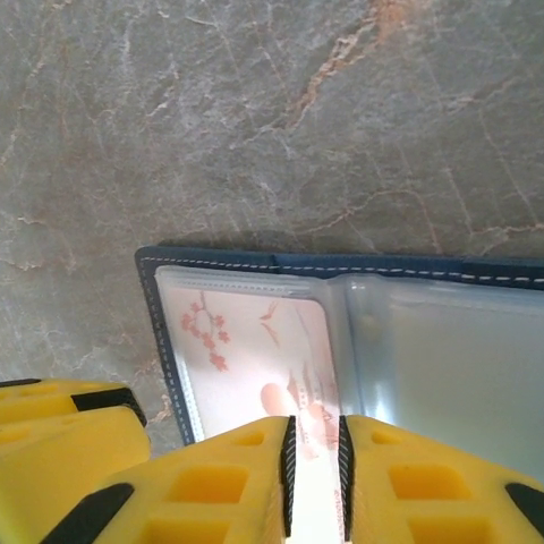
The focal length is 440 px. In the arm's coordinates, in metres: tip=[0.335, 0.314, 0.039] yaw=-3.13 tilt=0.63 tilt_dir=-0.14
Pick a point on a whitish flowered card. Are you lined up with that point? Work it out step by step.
Whitish flowered card: at (252, 351)
Where the gripper would land if lowered straight down: (340, 413)
Offset right in the picture ≈ -0.028 m
Offset up in the picture ≈ 0.006 m
Picture right, in the arm's axes = (cos(yaw), sin(yaw)) = (cos(-3.13), sin(-3.13)) = (-1.000, -0.012)
Picture up, in the arm's axes = (-sin(yaw), cos(yaw)) = (0.012, -1.000)
Move = offset right · picture right + offset up · picture up = -0.028 · (-1.000, -0.012) + 0.006 · (0.012, -1.000) = (0.028, -0.006) m
Target = tip + move = (0.335, 0.314) + (0.028, -0.006) = (0.363, 0.308) m
Distance to move = √(0.028² + (-0.006)²) = 0.029 m
Lined up (within 0.02 m)? 0.029 ≥ 0.02, so no
